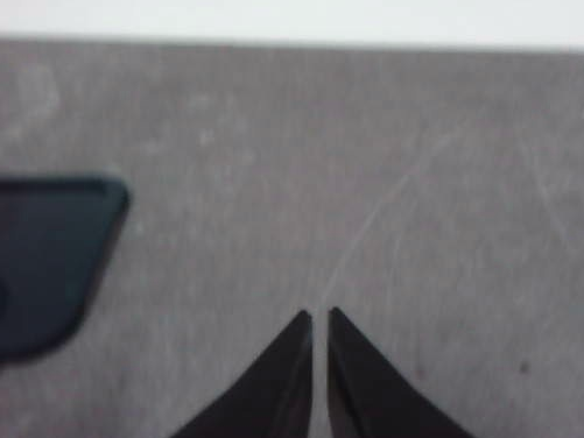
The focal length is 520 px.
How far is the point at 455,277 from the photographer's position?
0.312m

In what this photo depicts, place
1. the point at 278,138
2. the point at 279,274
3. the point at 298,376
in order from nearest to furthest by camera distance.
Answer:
the point at 298,376 < the point at 279,274 < the point at 278,138

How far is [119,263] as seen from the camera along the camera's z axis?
0.319 m

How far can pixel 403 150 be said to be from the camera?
1.451 ft

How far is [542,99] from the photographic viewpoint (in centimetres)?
54.1

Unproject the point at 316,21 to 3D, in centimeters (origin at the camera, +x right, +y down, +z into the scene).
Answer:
(3.2, -25.5, 66.9)

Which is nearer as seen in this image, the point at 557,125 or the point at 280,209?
the point at 280,209

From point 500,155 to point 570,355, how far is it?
21.6 cm

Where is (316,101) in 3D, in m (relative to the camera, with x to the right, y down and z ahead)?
(0.025, -0.118, 0.523)

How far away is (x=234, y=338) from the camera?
10.73 inches

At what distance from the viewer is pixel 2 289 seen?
293 millimetres

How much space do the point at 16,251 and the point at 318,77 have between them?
1.206 feet

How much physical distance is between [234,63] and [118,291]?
380 mm

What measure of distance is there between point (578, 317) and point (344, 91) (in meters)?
0.339

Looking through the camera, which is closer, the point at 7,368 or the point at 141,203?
the point at 7,368

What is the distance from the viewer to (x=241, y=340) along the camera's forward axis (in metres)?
0.271

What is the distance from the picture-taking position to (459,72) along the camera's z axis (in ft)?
1.980

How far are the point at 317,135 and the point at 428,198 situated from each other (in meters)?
0.126

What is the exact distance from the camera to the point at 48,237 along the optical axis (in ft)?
1.085

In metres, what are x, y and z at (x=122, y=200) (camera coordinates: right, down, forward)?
(-0.114, -0.012, 0.362)

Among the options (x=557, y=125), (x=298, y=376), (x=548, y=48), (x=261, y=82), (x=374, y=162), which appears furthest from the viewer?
(x=548, y=48)

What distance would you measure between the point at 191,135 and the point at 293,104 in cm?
11.4

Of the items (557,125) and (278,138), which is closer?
(278,138)
